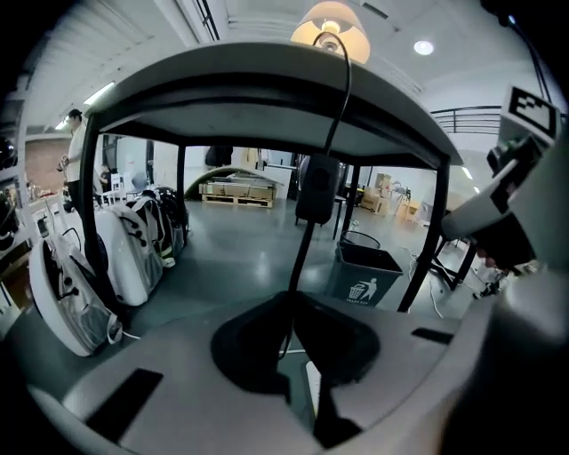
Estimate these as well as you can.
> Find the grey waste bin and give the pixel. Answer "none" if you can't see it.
<364, 275>
